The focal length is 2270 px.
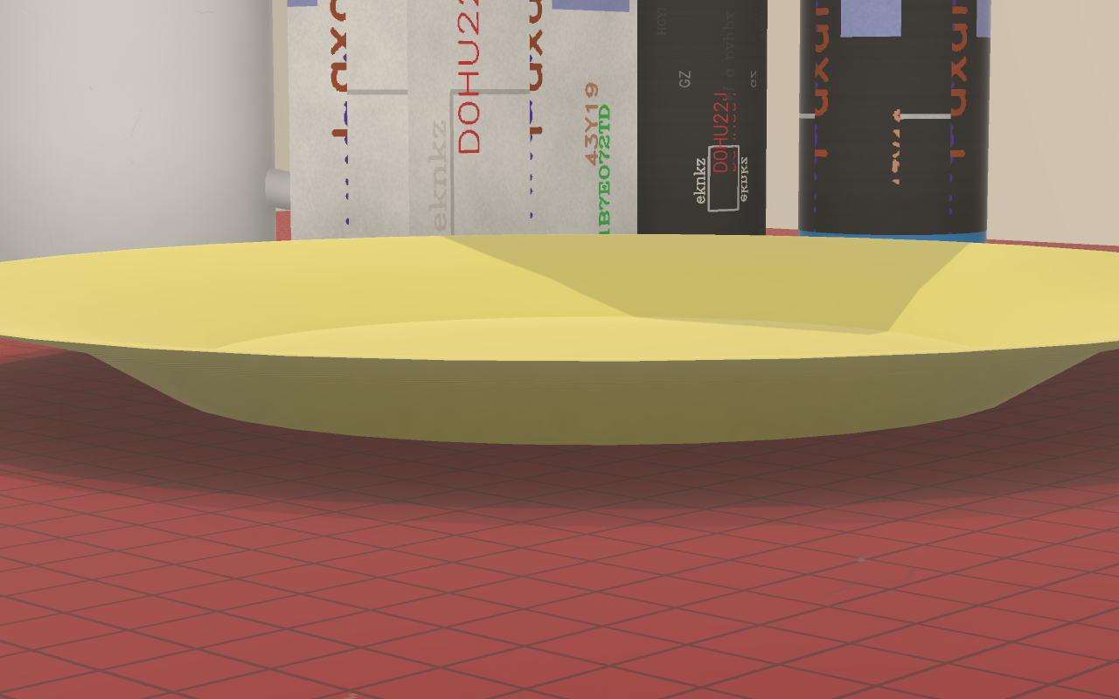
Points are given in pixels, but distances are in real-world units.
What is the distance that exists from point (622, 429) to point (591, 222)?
0.250 metres

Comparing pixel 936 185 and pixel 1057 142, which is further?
pixel 1057 142

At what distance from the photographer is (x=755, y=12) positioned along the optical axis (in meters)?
0.591

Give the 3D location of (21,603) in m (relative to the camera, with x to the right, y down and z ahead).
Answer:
(-0.051, 0.024, 0.214)

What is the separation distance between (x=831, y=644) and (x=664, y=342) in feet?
0.654

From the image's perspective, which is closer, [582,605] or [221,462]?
[582,605]

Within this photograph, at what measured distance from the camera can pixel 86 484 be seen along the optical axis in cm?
27.9

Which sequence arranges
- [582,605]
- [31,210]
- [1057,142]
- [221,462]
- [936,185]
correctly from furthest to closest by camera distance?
[1057,142] > [31,210] > [936,185] > [221,462] > [582,605]

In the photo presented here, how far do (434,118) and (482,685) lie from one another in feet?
1.074

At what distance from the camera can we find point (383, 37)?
49.7 centimetres

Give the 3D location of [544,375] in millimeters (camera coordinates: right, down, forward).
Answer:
(-2, 3, 276)

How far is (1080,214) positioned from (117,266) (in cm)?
370.2

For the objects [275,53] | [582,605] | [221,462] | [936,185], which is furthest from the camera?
[275,53]

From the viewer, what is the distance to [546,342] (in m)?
0.397

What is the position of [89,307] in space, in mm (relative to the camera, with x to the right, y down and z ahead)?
(-80, -7, 389)

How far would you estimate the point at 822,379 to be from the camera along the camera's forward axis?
29.0 cm

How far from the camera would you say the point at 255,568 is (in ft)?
0.753

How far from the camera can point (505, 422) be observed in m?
0.302

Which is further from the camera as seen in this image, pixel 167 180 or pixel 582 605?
pixel 167 180

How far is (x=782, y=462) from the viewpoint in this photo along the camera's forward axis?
0.293 m

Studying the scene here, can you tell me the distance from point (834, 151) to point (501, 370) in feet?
0.845

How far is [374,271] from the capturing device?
1.489 ft

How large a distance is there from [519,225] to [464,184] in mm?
22
